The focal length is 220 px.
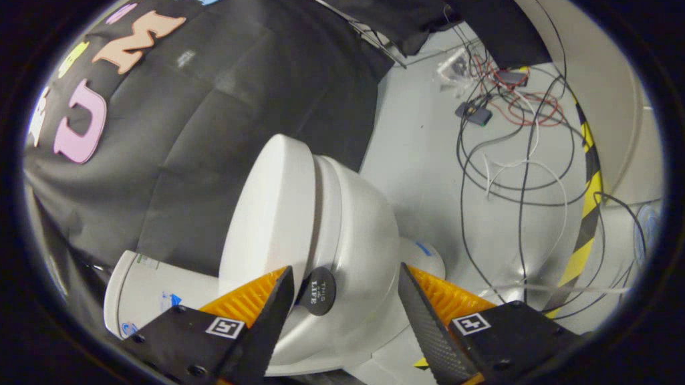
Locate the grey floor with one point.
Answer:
(418, 138)

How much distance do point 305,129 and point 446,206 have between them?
0.544 meters

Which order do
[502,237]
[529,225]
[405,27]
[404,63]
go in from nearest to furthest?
1. [529,225]
2. [502,237]
3. [405,27]
4. [404,63]

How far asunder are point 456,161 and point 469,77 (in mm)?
372

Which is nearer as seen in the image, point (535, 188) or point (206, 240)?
point (535, 188)

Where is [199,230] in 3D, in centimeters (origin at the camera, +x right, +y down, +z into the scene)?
(-47.0, 14.7, 60.0)

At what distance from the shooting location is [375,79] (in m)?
0.973

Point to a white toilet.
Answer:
(357, 252)

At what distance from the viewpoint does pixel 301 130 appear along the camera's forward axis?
0.729 meters

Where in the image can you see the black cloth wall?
(217, 105)

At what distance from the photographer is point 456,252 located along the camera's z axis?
41.4 centimetres

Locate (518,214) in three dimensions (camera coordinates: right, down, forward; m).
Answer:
(0.353, 0.055, 0.333)

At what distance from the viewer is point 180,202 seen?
554mm

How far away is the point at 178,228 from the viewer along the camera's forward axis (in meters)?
0.559

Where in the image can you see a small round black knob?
(317, 291)

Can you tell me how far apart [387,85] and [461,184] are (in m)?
0.855

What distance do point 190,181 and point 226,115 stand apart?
0.857 ft

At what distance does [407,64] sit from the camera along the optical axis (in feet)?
3.194

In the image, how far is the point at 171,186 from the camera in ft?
1.735

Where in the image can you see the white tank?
[129, 289]

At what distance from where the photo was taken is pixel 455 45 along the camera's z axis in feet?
2.353

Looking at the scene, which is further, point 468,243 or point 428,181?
point 428,181
